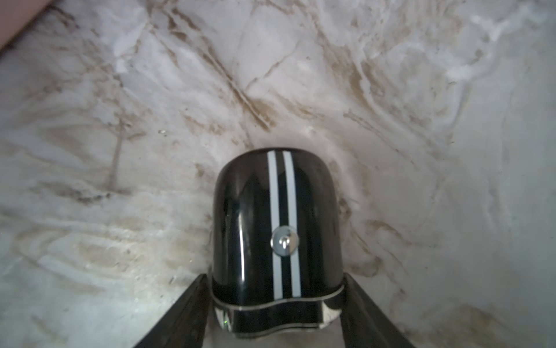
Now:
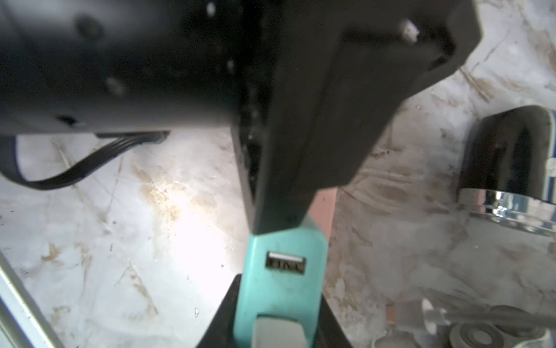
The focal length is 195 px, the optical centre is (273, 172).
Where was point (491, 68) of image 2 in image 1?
[274, 87]
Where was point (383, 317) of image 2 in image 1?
out of view
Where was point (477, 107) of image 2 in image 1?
[252, 136]
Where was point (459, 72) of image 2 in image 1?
[228, 87]
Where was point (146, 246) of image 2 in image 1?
out of view
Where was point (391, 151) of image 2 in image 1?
[114, 195]
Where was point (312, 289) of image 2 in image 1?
moved
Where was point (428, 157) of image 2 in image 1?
[174, 204]
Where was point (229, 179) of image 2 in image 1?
out of view
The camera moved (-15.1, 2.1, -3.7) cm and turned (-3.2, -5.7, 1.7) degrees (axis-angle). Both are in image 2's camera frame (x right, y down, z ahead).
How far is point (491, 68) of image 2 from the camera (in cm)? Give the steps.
Same point in image 1: (274, 87)
Lens distortion: small, but non-square pixels can throw off triangulation
Estimated depth ≈ 14.3 cm
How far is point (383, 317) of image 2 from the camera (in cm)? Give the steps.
Same point in image 1: out of view, so can't triangulate
Estimated depth ≈ 13.6 cm
